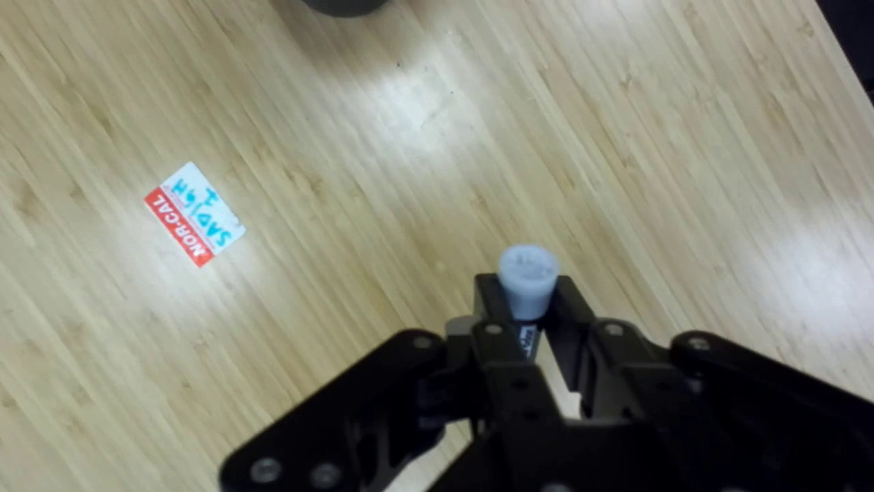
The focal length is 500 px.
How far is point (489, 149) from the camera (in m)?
0.282
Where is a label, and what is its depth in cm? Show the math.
Pixel: (194, 213)
Edges: (167, 179), (222, 250)
Apparent size = √((222 − 167)² + (250 − 179)²) = 90 px
Real size ≈ 5.1 cm
Distance = focal length × real size / apparent size = 500 × 5.1 / 90 = 28.3 cm
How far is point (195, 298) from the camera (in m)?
0.296
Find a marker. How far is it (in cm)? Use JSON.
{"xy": [527, 279], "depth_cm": 15.7}
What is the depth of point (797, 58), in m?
0.272
